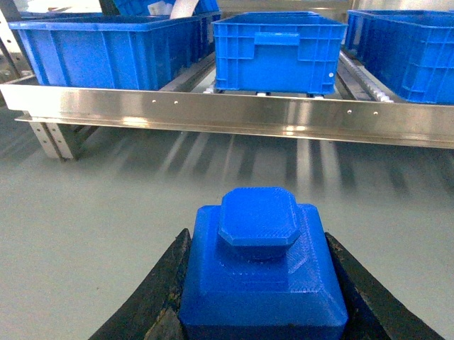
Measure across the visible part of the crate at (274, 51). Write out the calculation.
Actual span ≈ 29.0 cm
Edge pixels: (215, 49), (338, 54)
Span in the image = √((338 - 215)² + (54 - 49)²) = 123 px
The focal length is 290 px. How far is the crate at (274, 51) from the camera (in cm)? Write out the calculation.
Depth = focal length · actual span / span in the image = 290 · 29.0 / 123 = 68.4 cm
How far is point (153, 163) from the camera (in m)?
1.09
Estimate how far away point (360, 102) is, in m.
0.63
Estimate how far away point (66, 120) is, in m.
0.78
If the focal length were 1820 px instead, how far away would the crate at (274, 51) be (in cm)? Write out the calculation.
Depth = focal length · actual span / span in the image = 1820 · 29.0 / 123 = 429.1 cm
